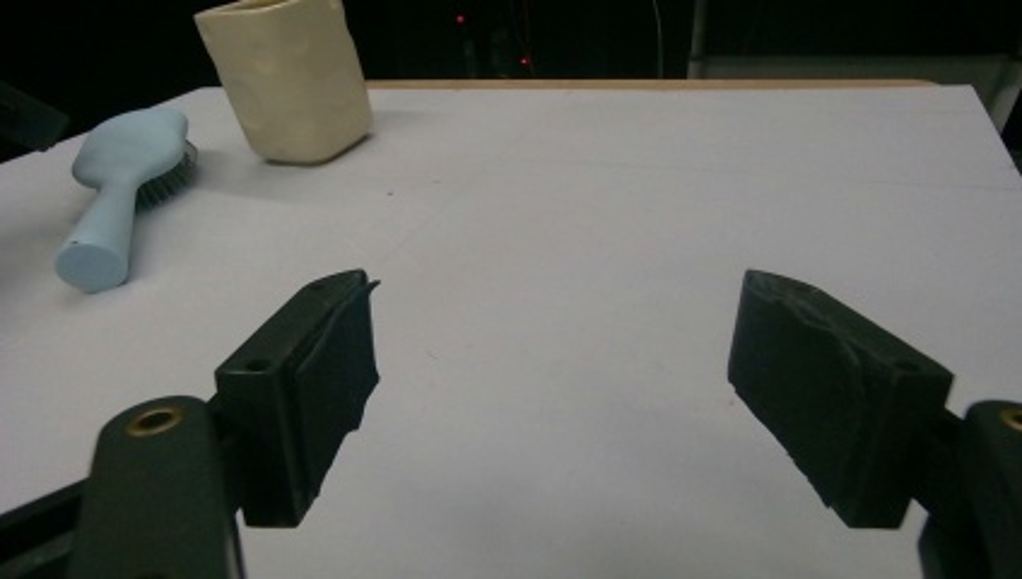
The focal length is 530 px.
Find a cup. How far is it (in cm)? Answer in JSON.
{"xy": [278, 42], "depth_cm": 33.8}
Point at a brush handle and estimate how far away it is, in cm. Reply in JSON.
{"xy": [95, 254], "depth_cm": 26.7}
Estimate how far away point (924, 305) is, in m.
0.195
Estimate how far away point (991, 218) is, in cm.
23.3
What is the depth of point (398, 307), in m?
0.234
